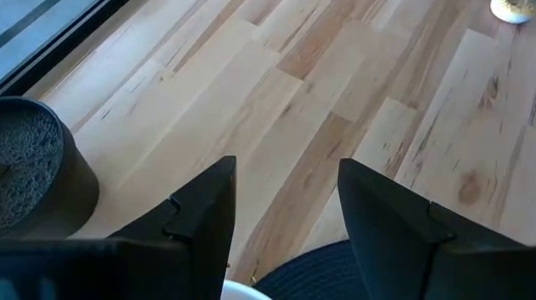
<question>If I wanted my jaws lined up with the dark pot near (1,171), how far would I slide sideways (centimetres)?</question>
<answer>left by 21.4</answer>
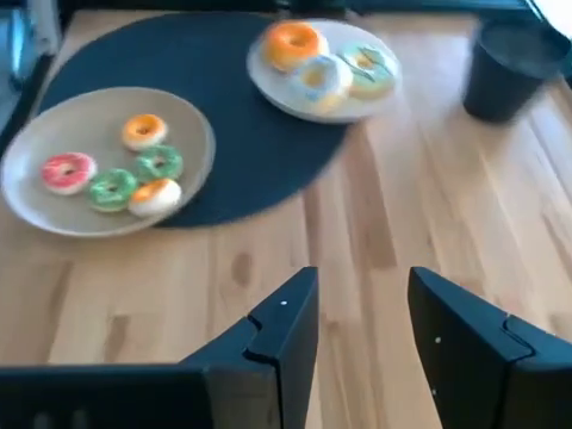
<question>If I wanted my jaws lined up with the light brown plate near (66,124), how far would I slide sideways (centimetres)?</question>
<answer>left by 29.5</answer>
